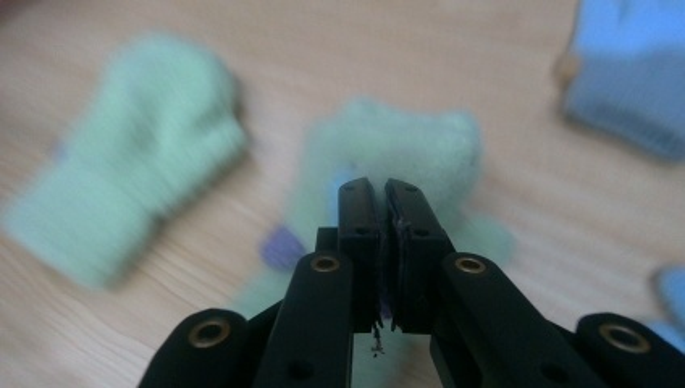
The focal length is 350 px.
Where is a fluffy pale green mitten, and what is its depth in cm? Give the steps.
Location: (155, 138)
Edge pixels: (55, 268), (213, 57)
Size in pixels = √((213 − 55)² + (268 − 57)²) = 264 px
Actual size ≈ 10.6 cm
Distance from the camera = focal length × actual size / size in pixels = 350 × 10.6 / 264 = 14.1 cm
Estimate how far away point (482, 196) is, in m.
0.15
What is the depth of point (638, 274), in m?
0.14
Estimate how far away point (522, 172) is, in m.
0.16
